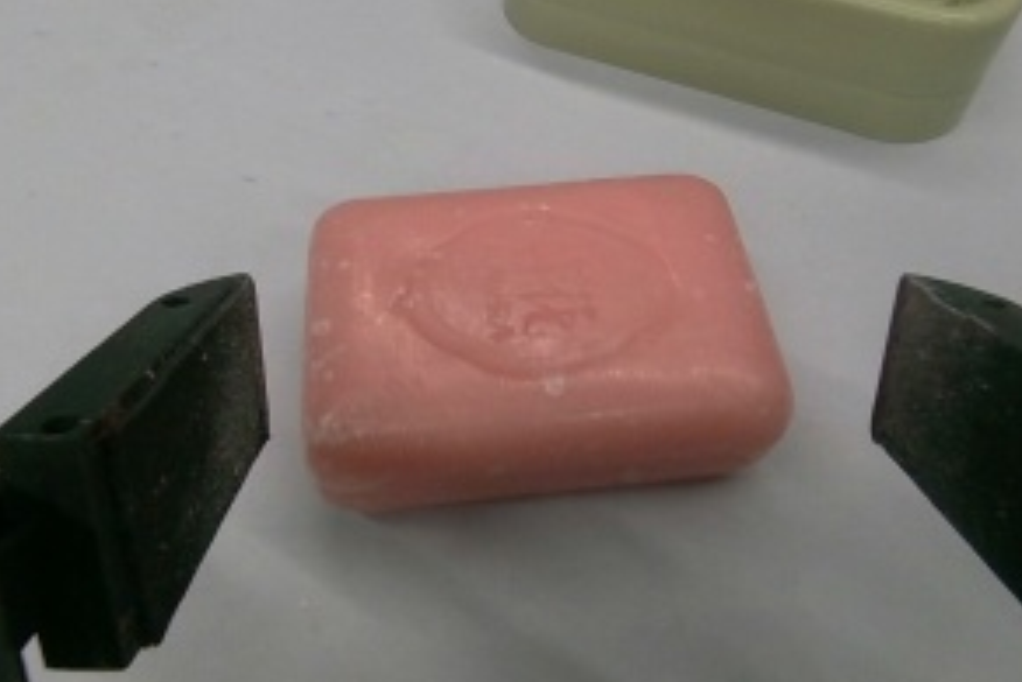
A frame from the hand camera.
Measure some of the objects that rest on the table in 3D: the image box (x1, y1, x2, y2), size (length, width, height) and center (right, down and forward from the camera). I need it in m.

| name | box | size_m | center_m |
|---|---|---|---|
| pink soap bar | [304, 175, 791, 511] | [0.073, 0.051, 0.029] | [0.004, 0.002, 0.135] |

